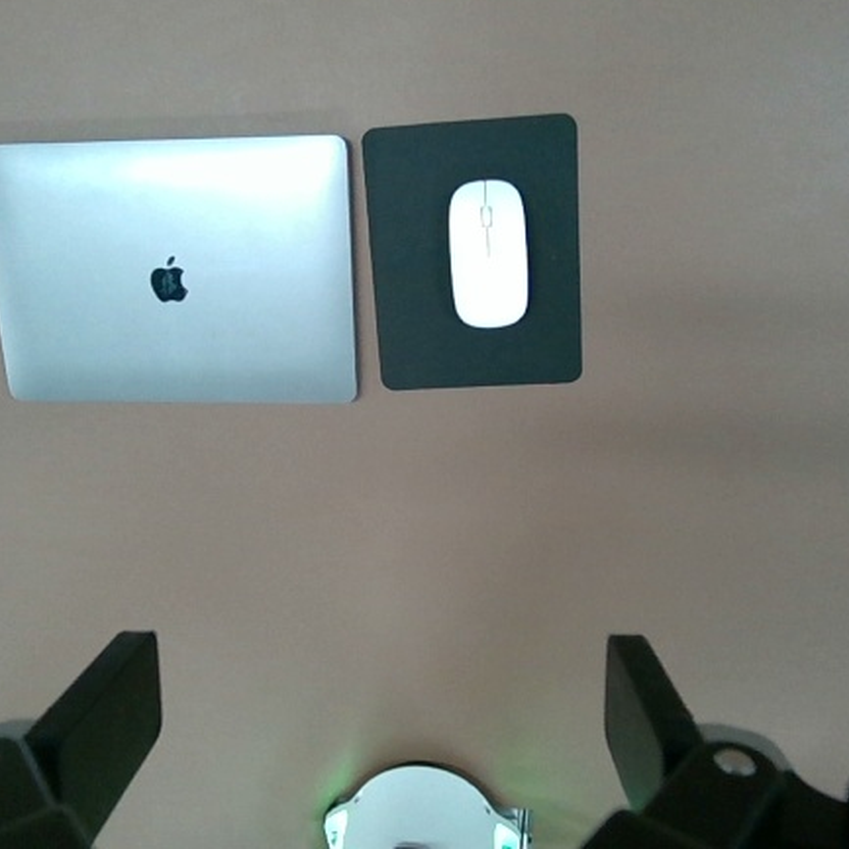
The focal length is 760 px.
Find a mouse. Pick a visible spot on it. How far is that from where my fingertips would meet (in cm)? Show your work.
Where the fingertips would meet: pixel (382, 674), depth ~ 16.4 cm
Mouse: pixel (483, 255), depth ~ 58.1 cm
Ahead = object depth - fingertip depth = 58.1 - 16.4 = 41.7 cm
Right of the fingertips ~ 5.1 cm
Down from the fingertips ~ -16.2 cm
Total distance = sqrt(ahead**2 + right**2 + down**2) = sqrt(41.7**2 + 5.1**2 + (-16.2)**2) = 45.0 cm
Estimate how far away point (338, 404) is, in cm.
63.8
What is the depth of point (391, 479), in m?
0.652
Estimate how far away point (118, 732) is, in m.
0.132
